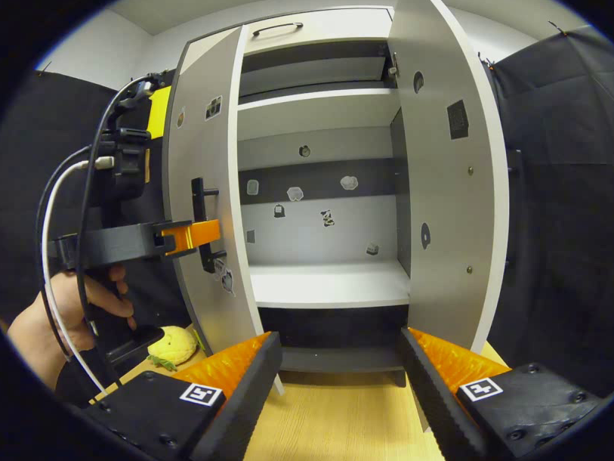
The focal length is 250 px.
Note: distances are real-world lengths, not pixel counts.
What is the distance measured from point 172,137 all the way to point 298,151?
384 mm

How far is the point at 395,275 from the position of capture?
56.5 centimetres

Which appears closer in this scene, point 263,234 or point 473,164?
point 473,164

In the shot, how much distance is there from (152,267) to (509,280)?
1.67 m

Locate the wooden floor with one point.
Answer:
(342, 432)

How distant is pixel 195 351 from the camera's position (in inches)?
28.05

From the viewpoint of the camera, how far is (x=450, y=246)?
0.22 metres

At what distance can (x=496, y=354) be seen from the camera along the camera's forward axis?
490 mm

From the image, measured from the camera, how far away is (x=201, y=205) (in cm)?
28.4

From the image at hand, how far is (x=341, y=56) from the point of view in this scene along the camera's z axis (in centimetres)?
43.9

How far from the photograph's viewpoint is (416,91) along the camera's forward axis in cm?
26.3

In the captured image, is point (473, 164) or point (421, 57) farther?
point (421, 57)

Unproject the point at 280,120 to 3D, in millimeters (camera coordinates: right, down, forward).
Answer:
(-72, -306, 540)

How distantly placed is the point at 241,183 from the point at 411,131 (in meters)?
0.57

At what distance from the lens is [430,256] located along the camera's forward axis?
0.959ft

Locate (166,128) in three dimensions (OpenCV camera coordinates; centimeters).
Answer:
(-32.2, -25.1, 43.0)

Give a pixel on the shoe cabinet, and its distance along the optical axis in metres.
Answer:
[320,175], 0.700 metres

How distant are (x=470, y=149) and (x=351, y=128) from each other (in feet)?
1.82

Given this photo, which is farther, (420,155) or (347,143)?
(347,143)
